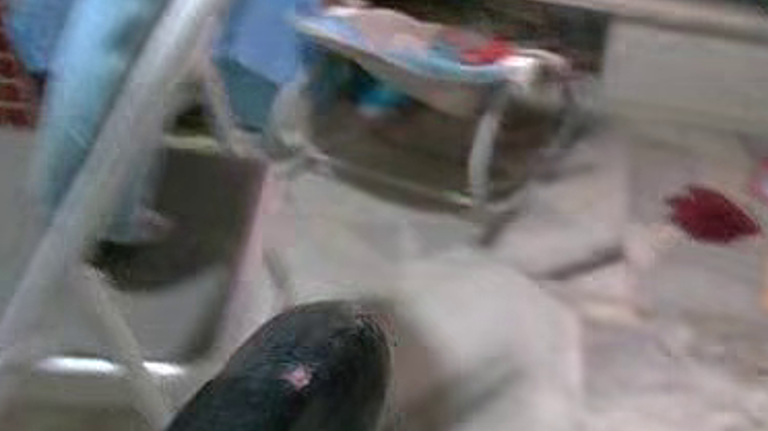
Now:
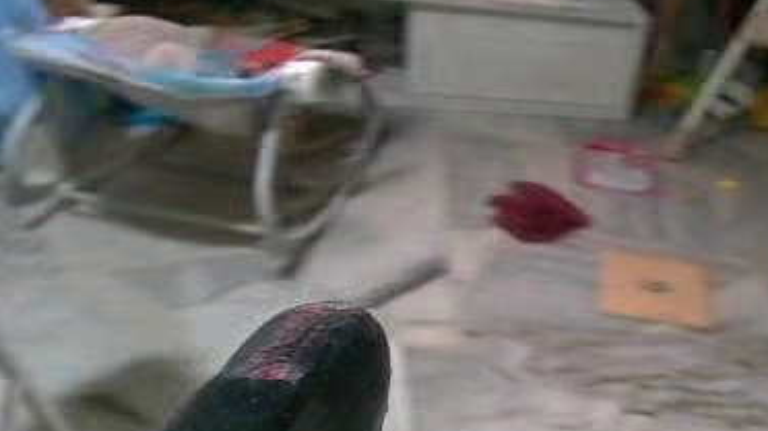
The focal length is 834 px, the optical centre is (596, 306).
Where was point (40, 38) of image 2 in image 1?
[316, 20]
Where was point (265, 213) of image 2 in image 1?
[478, 185]
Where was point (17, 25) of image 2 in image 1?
[300, 9]
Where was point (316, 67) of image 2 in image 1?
[533, 62]
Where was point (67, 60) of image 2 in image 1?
[339, 40]
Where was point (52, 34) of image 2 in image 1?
[323, 18]
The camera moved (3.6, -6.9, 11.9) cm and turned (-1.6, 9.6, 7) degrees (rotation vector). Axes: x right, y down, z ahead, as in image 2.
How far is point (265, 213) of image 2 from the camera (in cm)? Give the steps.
In image 1: (478, 185)
Lens distortion: small
With the camera's turn undone = (478, 185) rotated by (1.6, -9.6, -7) degrees = (314, 181)
Parallax in x = 314 - 265 = 49 px
Pixels from centre = 314 - 596 = -282 px
Depth = (focal length * move right - pixels from centre * move ahead) / parallax = (834 * 3.6 - (-282) * 11.9) / 49 = (3002.4 - (-3355.8)) / 49 = 6358.2 / 49 = 129.8 cm
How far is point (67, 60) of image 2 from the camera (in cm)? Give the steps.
In image 1: (339, 40)
Lens distortion: small
With the camera's turn undone = (339, 40) rotated by (1.6, -9.6, -7) degrees = (137, 39)
Parallax in x = 137 - 67 = 70 px
Pixels from centre = 137 - 596 = -459 px
Depth = (focal length * move right - pixels from centre * move ahead) / parallax = (834 * 3.6 - (-459) * 11.9) / 70 = (3002.4 - (-5462.1)) / 70 = 8464.5 / 70 = 120.9 cm
